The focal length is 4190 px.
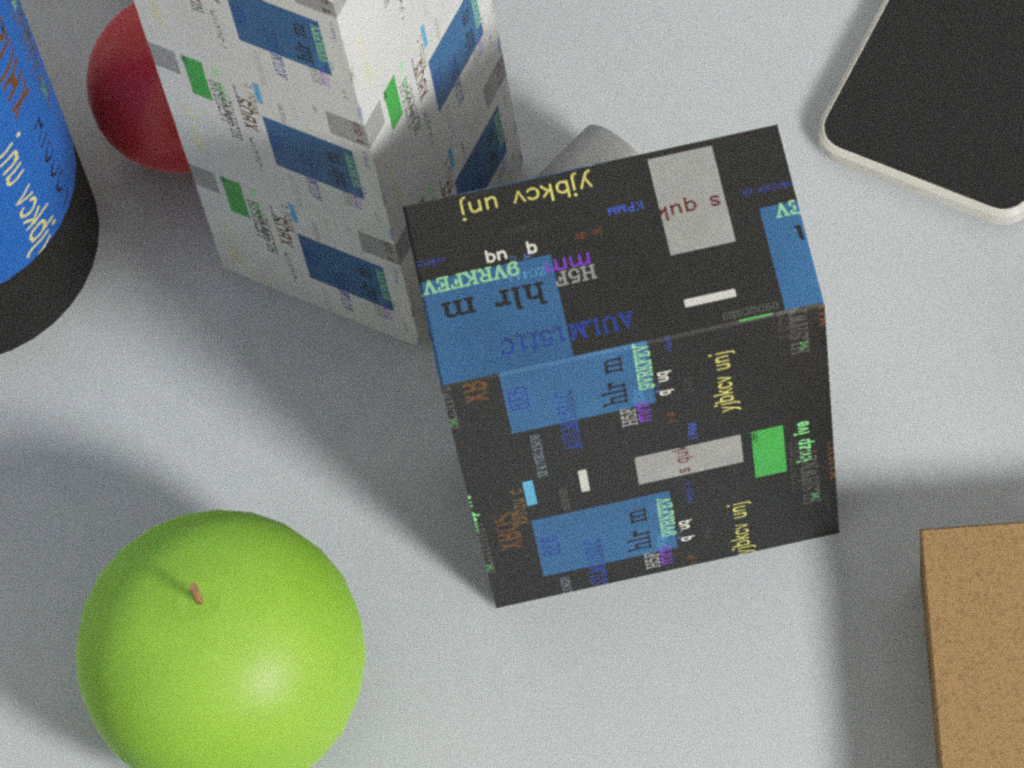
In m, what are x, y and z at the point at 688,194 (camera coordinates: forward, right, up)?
(1.143, 0.048, 0.052)

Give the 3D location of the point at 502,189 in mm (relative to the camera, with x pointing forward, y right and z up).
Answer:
(1149, -3, 53)

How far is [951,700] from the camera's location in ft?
3.912

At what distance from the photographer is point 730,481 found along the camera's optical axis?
121.1cm

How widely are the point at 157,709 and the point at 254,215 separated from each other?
0.554 ft

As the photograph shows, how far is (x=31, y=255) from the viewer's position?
127.8 centimetres

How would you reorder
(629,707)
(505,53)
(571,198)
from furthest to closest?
(505,53)
(629,707)
(571,198)

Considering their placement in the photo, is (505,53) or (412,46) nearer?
(412,46)

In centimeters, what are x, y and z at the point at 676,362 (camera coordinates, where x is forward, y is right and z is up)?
(113.7, 4.5, 0.6)

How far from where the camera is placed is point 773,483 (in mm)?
1217

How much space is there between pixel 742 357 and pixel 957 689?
125 millimetres

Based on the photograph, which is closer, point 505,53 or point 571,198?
point 571,198

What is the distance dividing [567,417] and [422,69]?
11.8cm

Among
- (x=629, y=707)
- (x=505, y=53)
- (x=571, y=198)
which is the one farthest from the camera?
(x=505, y=53)

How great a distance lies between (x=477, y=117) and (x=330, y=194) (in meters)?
0.062

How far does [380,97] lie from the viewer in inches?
46.42

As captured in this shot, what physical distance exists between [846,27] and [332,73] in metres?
0.240

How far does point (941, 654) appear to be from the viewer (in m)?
1.199

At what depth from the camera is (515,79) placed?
1339mm

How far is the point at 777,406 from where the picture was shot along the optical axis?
1173 millimetres

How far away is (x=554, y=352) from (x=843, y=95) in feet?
0.744

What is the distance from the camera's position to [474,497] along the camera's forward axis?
1187mm
